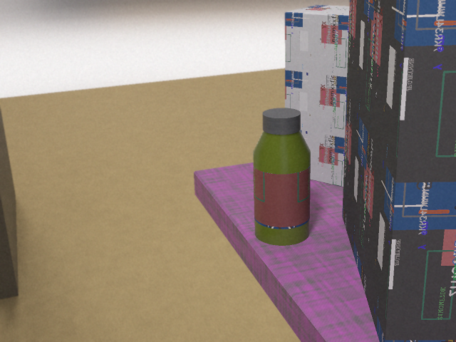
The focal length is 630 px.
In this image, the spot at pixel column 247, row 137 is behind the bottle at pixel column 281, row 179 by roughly 294 cm.
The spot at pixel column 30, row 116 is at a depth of 397 cm.
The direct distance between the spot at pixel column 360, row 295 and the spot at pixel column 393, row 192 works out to 12 cm.
